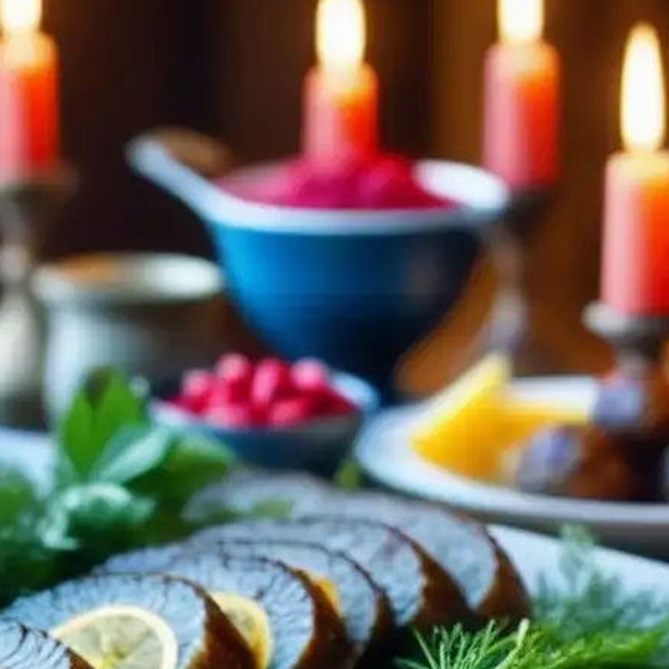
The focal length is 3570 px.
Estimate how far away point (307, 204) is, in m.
1.491
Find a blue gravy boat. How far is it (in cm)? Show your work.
Pixel: (334, 257)
Edge pixels: (132, 167), (461, 292)
Span in pixels = sqrt((461 - 132)^2 + (292 - 167)^2) = 352 px
True span: about 14.6 cm
Depth = focal length * true span / span in pixels = 3570 * 14.6 / 352 = 148.1 cm
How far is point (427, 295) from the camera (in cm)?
148.1
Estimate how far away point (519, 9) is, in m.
1.573
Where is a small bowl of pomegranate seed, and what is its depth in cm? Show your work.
Pixel: (270, 410)
Edge pixels: (152, 398), (361, 420)
Span in pixels = sqrt((361 - 152)^2 + (420 - 398)^2) = 210 px
True span: about 8.2 cm
Depth = focal length * true span / span in pixels = 3570 * 8.2 / 210 = 139.4 cm
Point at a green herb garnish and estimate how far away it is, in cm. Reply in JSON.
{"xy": [28, 522], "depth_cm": 119.4}
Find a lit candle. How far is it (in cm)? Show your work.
Pixel: (643, 191)
Edge pixels: (640, 310), (643, 25)
Span in pixels = sqrt((643 - 640)^2 + (310 - 25)^2) = 285 px
True span: about 11.5 cm
Depth = focal length * true span / span in pixels = 3570 * 11.5 / 285 = 144.1 cm
